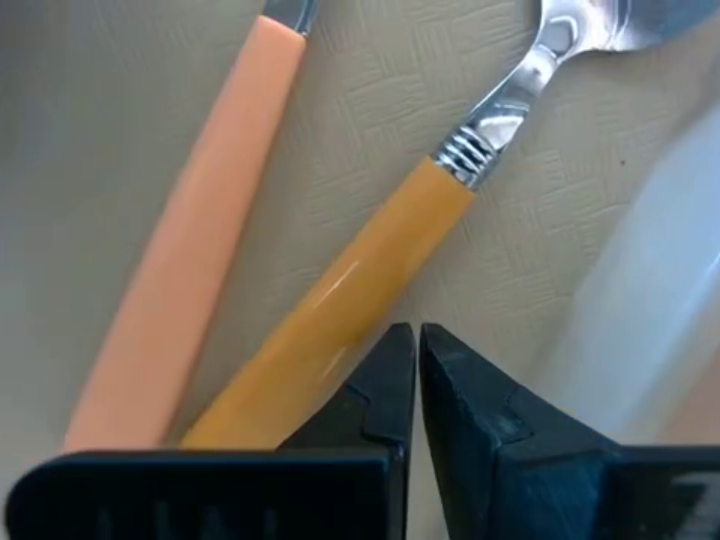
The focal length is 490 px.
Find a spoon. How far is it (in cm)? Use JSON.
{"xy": [287, 381], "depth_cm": 11.3}
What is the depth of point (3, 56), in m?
0.108
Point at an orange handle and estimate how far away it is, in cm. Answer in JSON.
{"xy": [128, 405], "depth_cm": 10.7}
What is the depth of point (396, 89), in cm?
10.7
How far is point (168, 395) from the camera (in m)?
0.108
